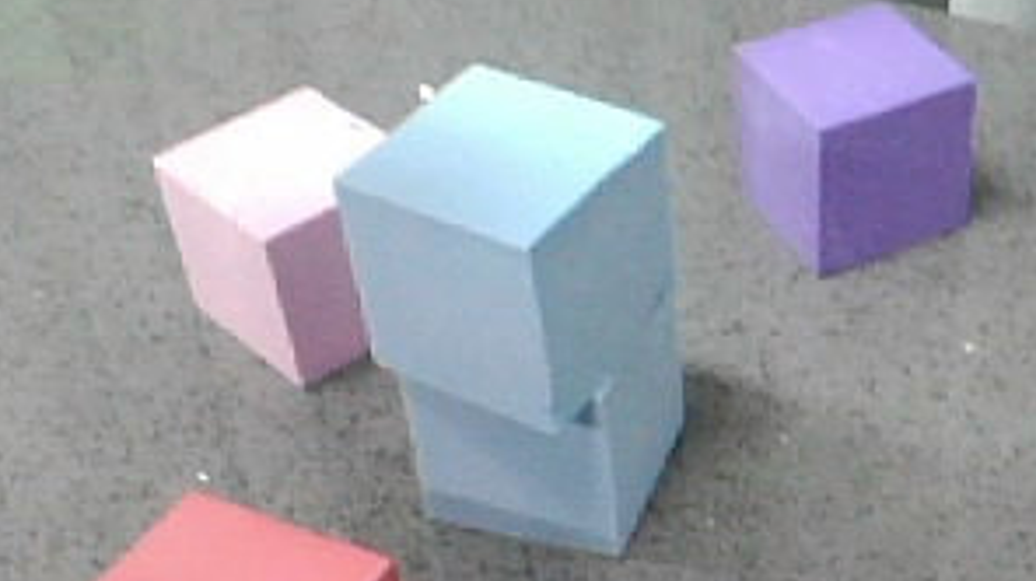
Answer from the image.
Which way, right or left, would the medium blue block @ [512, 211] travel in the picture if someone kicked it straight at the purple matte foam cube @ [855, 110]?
right
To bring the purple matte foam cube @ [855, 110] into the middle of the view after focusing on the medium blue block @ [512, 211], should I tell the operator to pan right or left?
right
